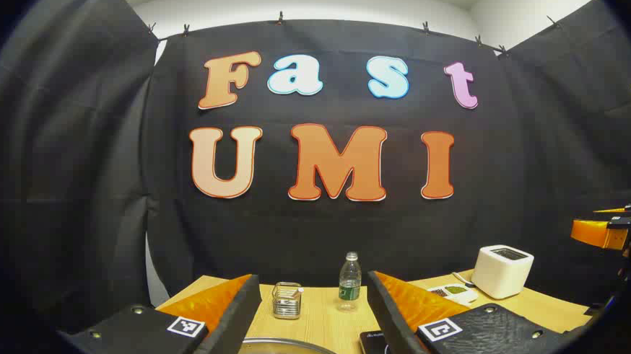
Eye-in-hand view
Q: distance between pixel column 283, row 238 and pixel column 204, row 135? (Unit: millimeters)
559 mm
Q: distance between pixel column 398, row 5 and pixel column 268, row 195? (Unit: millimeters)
1364 mm
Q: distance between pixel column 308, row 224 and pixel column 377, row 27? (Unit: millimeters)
1051 mm
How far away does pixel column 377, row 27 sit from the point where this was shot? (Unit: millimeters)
846 mm
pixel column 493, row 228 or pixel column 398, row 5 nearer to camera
pixel column 493, row 228
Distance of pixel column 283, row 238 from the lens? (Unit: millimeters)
863 mm
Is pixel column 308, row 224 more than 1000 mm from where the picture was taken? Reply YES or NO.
NO
